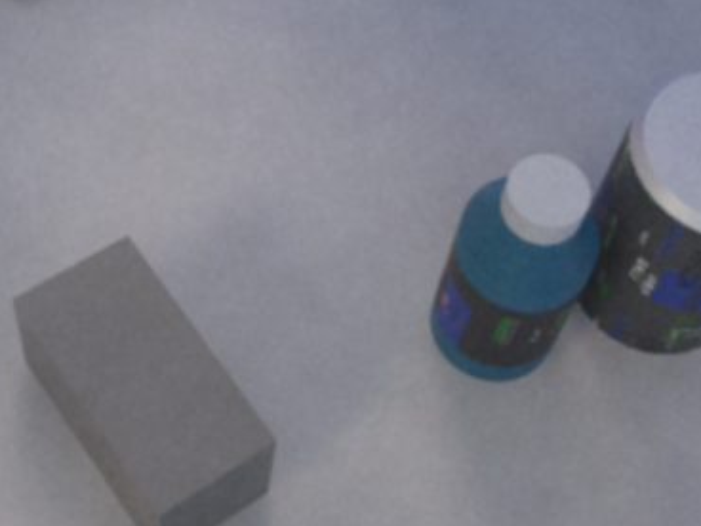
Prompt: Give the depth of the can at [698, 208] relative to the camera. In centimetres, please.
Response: 54.2 centimetres

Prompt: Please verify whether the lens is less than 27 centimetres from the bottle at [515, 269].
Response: No

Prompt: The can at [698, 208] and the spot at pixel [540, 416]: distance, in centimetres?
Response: 12.2 centimetres

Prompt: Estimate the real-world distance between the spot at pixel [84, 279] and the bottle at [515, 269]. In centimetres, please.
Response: 15.7 centimetres

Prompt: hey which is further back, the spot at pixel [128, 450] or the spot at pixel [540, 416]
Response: The spot at pixel [540, 416]

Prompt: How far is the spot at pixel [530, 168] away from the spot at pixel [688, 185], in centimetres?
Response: 5.8 centimetres

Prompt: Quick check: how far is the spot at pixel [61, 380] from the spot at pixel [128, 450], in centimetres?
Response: 4.0 centimetres

